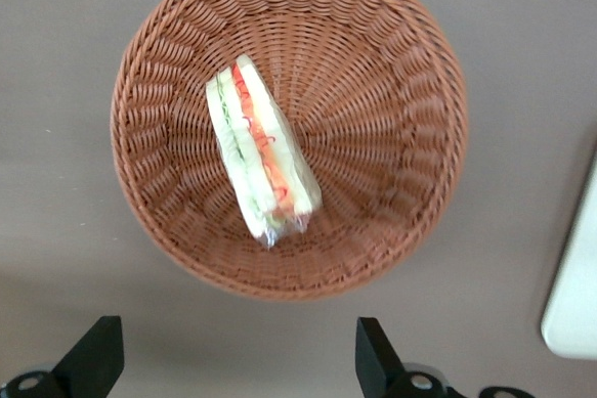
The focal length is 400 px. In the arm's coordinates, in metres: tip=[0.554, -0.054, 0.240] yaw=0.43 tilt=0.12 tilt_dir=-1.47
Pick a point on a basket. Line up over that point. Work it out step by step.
Basket: at (392, 79)
Going straight down, the gripper lands at: (260, 224)
Gap right in the image ≈ 0.111 m
Gap up in the image ≈ 0.095 m
Image right, in the arm's axes = (cos(yaw), sin(yaw)) = (cos(0.43), sin(0.43)) = (0.909, 0.417)
Image up, in the arm's axes = (-sin(yaw), cos(yaw)) = (-0.417, 0.909)
Move = gap right × image right + gap up × image up = 0.111 × (0.909, 0.417) + 0.095 × (-0.417, 0.909) = (0.061, 0.133) m
Target = tip + move = (0.554, -0.054) + (0.061, 0.133) = (0.615, 0.079) m
Length of the move = √(0.061² + 0.133²) = 0.146 m
Lined up already (within 0.02 m)? 0.146 ≥ 0.02, so no
